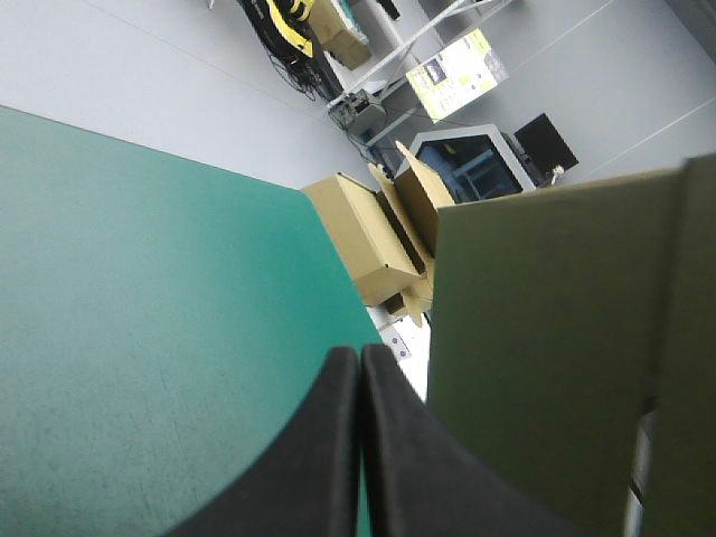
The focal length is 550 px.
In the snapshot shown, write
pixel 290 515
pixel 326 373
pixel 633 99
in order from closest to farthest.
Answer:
pixel 290 515
pixel 326 373
pixel 633 99

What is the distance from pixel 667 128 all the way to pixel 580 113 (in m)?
0.309

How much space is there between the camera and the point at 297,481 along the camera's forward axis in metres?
0.070

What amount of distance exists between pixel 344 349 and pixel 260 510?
0.052 m

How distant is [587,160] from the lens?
2170 millimetres

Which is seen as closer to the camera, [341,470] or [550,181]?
[341,470]

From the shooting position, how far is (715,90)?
79.87 inches

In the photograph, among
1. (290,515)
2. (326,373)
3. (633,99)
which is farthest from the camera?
(633,99)

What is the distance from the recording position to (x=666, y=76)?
6.862ft

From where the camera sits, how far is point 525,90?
7.497 ft

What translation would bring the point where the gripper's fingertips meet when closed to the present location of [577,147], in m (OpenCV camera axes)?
(0.878, -0.401, 2.066)

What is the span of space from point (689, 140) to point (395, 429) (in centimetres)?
235.0

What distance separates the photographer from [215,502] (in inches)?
2.57

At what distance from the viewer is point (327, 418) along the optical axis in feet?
0.282

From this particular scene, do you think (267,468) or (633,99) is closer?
(267,468)

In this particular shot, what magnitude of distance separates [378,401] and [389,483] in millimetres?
22

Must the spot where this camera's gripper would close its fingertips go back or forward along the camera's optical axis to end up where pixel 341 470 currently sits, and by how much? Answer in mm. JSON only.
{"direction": "back", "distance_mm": 47}

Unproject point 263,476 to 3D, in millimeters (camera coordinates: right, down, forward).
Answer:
(-12, 30, 72)

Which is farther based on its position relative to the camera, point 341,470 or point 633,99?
point 633,99

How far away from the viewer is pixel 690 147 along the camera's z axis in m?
2.046

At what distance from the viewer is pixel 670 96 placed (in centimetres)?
208.0

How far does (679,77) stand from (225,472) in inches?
87.56

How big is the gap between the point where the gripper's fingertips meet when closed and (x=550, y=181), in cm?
223.3

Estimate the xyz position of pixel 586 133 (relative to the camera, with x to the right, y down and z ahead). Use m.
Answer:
(0.910, -0.420, 2.178)

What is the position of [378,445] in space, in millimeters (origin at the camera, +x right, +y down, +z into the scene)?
(4, 30, 81)
